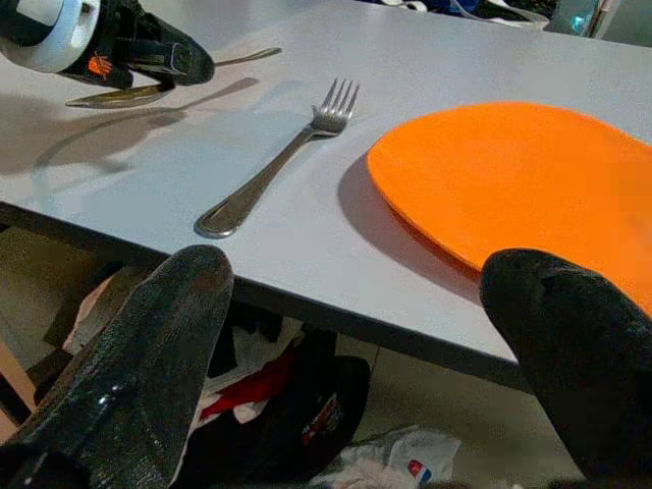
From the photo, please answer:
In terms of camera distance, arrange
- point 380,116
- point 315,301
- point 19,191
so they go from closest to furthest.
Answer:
point 315,301, point 19,191, point 380,116

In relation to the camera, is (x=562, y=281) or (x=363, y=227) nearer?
(x=562, y=281)

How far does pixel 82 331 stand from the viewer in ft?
2.179

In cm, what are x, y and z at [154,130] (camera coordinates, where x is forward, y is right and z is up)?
(27.4, -11.5, 7.5)

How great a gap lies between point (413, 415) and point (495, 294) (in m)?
0.859

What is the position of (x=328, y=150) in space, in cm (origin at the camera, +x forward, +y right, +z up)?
(27.7, 0.2, 6.2)

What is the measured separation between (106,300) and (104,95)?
49.1cm

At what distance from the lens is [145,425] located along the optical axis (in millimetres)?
61

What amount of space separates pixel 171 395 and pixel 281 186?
0.179 metres

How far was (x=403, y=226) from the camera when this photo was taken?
0.714 feet

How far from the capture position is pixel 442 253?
205 millimetres

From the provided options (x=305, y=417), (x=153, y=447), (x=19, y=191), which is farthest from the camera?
(x=305, y=417)

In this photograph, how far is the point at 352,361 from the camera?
0.834 metres

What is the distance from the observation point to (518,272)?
8.5 centimetres

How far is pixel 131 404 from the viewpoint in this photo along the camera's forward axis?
0.057 meters

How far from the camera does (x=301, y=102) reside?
336 millimetres

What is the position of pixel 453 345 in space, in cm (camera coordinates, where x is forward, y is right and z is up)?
(16.4, 5.1, -4.1)

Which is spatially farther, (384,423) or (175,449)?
(384,423)

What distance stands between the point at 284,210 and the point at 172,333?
0.157 metres

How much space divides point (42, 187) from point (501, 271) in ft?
0.762

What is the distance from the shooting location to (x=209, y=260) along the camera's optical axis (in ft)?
0.297

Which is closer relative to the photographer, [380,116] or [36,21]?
[36,21]

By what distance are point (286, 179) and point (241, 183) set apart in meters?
0.026
